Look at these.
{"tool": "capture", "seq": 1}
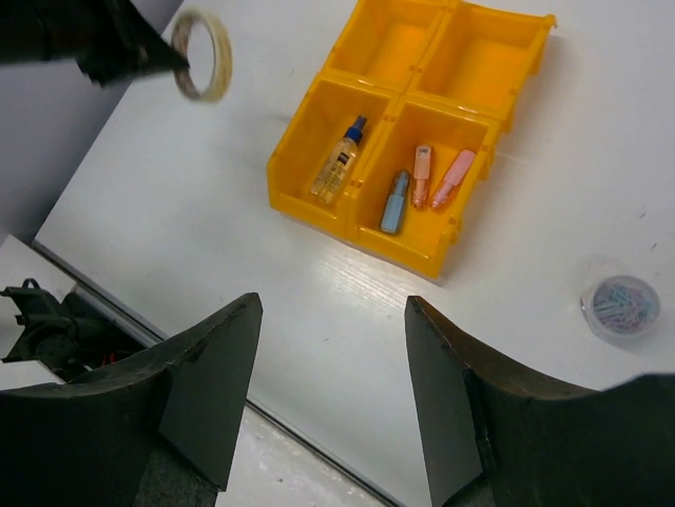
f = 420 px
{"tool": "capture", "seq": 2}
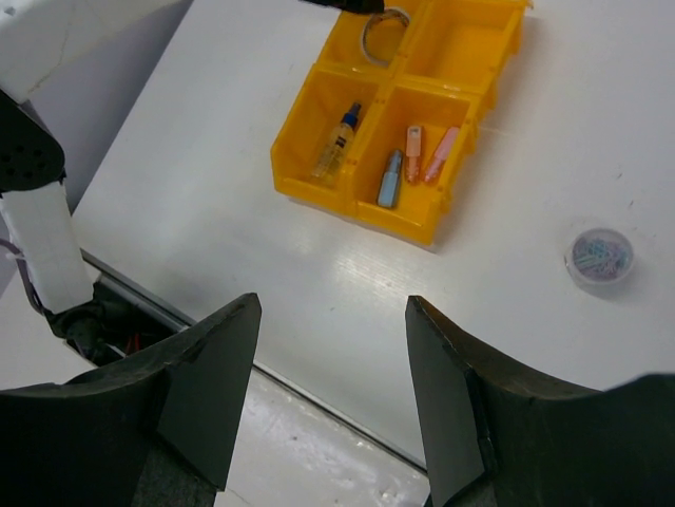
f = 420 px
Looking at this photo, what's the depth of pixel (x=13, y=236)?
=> 0.415 m
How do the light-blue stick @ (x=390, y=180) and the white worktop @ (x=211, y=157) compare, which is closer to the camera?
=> the light-blue stick
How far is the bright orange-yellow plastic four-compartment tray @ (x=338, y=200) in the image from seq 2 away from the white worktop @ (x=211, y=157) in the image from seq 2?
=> 0.275 m
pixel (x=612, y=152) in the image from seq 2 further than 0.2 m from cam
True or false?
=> true
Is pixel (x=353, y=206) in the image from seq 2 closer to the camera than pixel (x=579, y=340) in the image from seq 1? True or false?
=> false
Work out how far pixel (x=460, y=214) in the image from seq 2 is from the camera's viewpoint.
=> 0.532 m
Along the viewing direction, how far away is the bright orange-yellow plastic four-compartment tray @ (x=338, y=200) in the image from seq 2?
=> 0.544 m
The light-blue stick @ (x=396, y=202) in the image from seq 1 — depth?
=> 0.517 m
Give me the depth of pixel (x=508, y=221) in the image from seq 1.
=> 0.488 m
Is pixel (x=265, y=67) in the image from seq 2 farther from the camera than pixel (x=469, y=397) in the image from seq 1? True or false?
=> true
